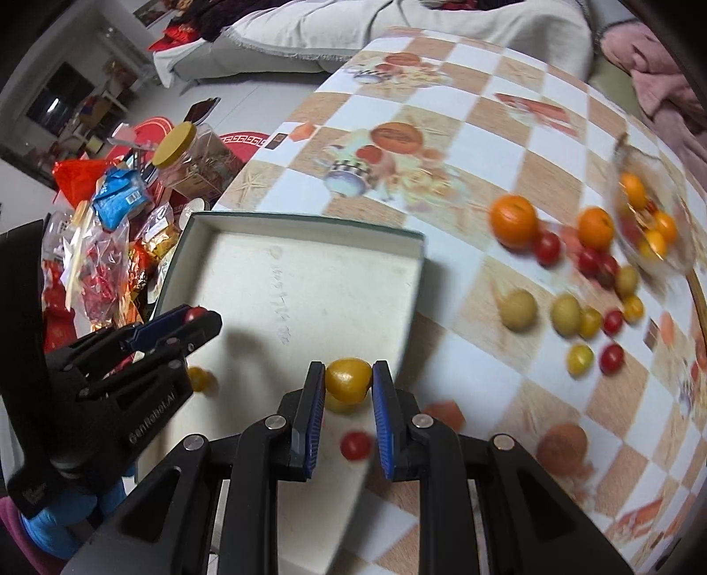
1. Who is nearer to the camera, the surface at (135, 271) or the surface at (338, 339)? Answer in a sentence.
Between the surface at (135, 271) and the surface at (338, 339), the lens is nearest to the surface at (338, 339).
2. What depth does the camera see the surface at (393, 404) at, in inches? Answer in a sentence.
Along the camera's viewing axis, the surface at (393, 404) is 3.3 inches out.
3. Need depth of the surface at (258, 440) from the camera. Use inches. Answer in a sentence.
Along the camera's viewing axis, the surface at (258, 440) is 2.5 inches out.
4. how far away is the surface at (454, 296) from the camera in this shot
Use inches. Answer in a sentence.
By my estimate, the surface at (454, 296) is 7.0 inches from the camera.
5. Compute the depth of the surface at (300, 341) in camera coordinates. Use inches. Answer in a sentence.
By my estimate, the surface at (300, 341) is 7.7 inches from the camera.
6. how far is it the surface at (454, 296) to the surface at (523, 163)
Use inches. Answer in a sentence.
In the real scene, the surface at (454, 296) and the surface at (523, 163) are separated by 5.8 inches, point to point.
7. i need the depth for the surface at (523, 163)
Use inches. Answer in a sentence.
Looking through the camera, the surface at (523, 163) is about 7.2 inches away.
